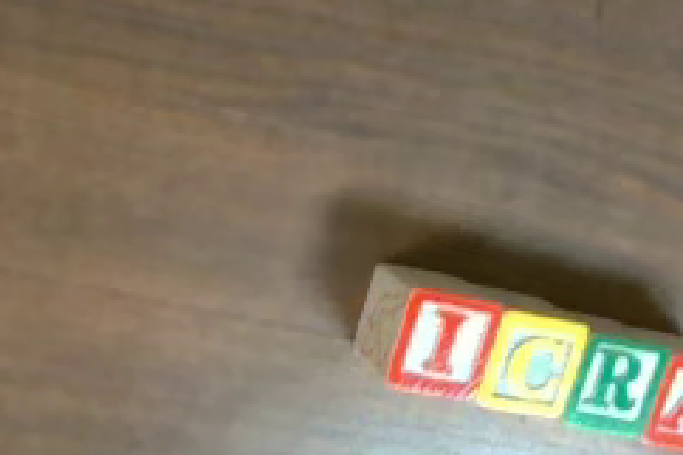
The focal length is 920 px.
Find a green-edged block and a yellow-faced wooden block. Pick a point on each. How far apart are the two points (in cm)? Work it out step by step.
Green-edged block: at (627, 363), depth ≈ 28.1 cm
Yellow-faced wooden block: at (532, 363), depth ≈ 27.3 cm
Gap across the image ≈ 3.2 cm
Depth gap = 28.1 − 27.3 = 0.8 cm
Distance = √(gap across the image² + depth gap²) = √(3.2² + 0.8²) = 3.3 cm
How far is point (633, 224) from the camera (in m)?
0.304
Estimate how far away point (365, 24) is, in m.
0.269
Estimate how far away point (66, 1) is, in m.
0.250
